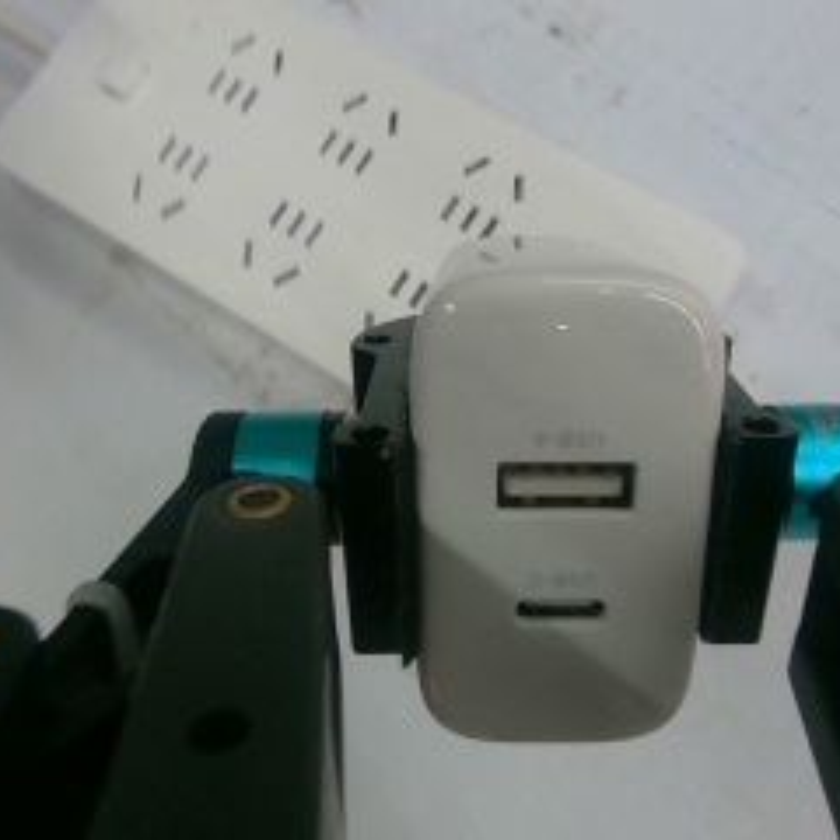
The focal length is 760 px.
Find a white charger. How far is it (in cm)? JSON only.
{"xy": [568, 351], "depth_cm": 8.4}
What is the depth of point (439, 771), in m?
0.207
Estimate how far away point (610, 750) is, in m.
0.203
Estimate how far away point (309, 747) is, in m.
0.049
